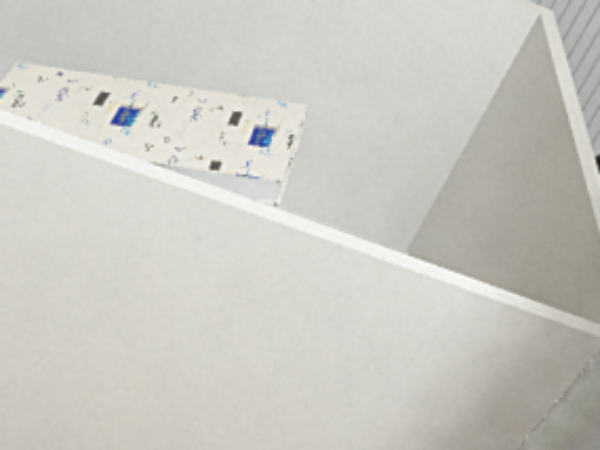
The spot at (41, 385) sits 36 inches from the camera.
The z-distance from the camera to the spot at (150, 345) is 35 inches.
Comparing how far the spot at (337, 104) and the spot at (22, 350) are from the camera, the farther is the spot at (337, 104).
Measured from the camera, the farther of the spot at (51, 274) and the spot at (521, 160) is the spot at (521, 160).
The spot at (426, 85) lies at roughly 50 inches from the camera.
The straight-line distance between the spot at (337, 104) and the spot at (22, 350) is 17 inches.
